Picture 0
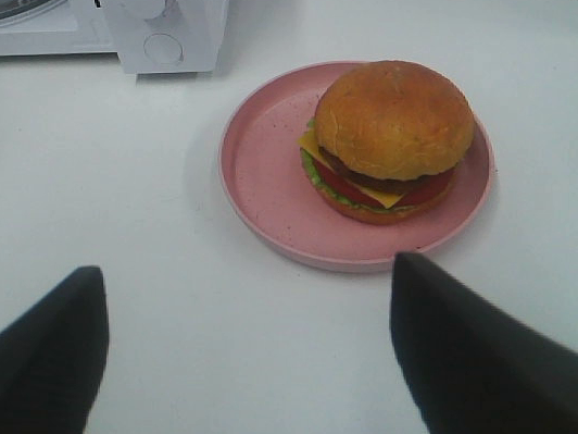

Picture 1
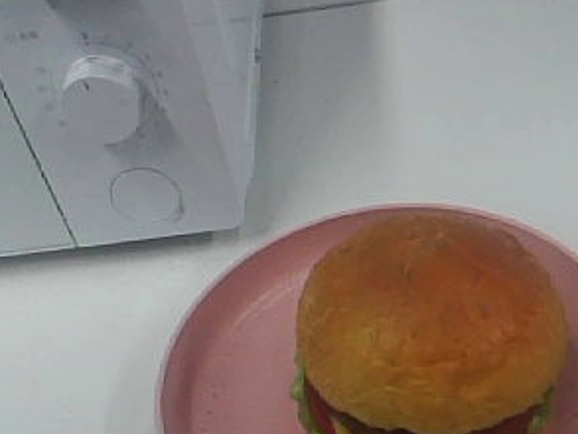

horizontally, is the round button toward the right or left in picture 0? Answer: left
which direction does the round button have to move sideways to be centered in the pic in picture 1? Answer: right
